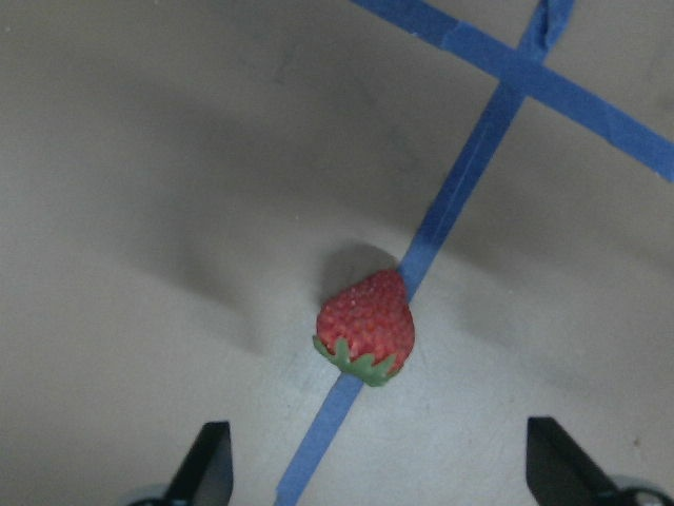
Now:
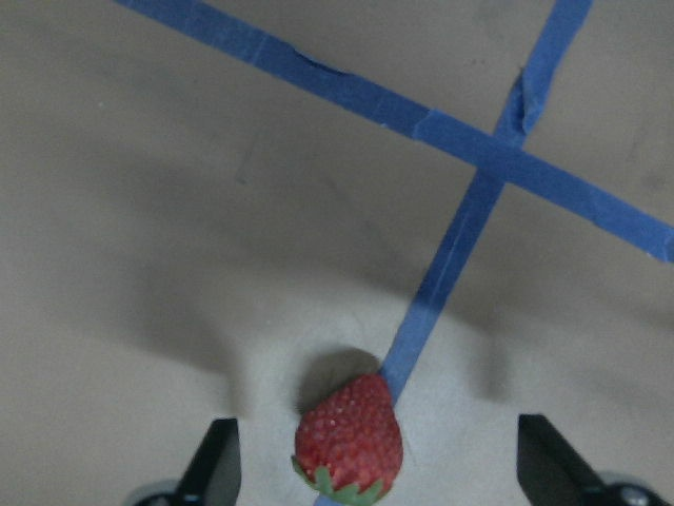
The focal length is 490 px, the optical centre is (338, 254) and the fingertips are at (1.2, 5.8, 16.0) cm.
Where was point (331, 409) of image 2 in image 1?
[351, 294]
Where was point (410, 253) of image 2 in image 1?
[431, 160]
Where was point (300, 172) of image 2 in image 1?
[334, 75]
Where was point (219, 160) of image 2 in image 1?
[260, 61]
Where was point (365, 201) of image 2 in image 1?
[393, 107]
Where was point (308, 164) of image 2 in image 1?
[342, 68]
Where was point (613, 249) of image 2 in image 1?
[624, 168]
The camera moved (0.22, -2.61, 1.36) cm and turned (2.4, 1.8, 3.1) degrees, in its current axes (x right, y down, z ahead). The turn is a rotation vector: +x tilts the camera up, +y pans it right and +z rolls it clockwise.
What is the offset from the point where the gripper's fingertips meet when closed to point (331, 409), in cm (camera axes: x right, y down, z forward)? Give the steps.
Same point in image 1: (351, 294)
Lens distortion: small
Corrected for the turn = (351, 294) rotated by (-2.4, -1.8, -3.1) degrees = (338, 314)
Shift in y = 314 − 409 = -95 px
Pixels from centre = 314 − 254 = 60 px
Depth = (focal length × move down − pixels from centre × move ahead) ÷ shift = (490 × (-2.61) − 60 × 1.36) ÷ (-95) = (-1278.9 − 81.6) ÷ (-95) = -1360.5 ÷ (-95) = 14.3 cm
Right of the camera = (x − centre x) × depth ÷ focal length = (331 − 338) × 14.3 ÷ 490 = -0.2 cm
Down from the camera = (y − centre y) × depth ÷ focal length = (409 − 254) × 14.3 ÷ 490 = 4.5 cm
From the fingertips = (right, down, depth) − fingertips = (-0.2, 4.5, 14.3) − (1.2, 5.8, 16.0) = (-1.4, -1.3, -1.7) cm
Is that point where the fingertips would close? maybe
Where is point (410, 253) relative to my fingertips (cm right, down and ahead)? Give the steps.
Same point in image 1: (431, 160)
Lens distortion: small
Corrected for the turn = (431, 160) rotated by (-2.4, -1.8, -3.1) degrees = (410, 177)
Shift in y = 177 − 253 = -76 px
Pixels from centre = 177 − 254 = -77 px
Depth = (focal length × move down − pixels from centre × move ahead) ÷ shift = (490 × (-2.61) − (-77) × 1.36) ÷ (-76) = (-1278.9 − (-104.72)) ÷ (-76) = -1174.18 ÷ (-76) = 15.4 cm
Right of the camera = (x − centre x) × depth ÷ focal length = (410 − 338) × 15.4 ÷ 490 = 2.3 cm
Down from the camera = (y − centre y) × depth ÷ focal length = (253 − 254) × 15.4 ÷ 490 = 0.0 cm
From the fingertips = (right, down, depth) − fingertips = (2.3, 0.0, 15.4) − (1.2, 5.8, 16.0) = (1.1, -5.8, -0.6) cm
Is that point where the fingertips would close? no
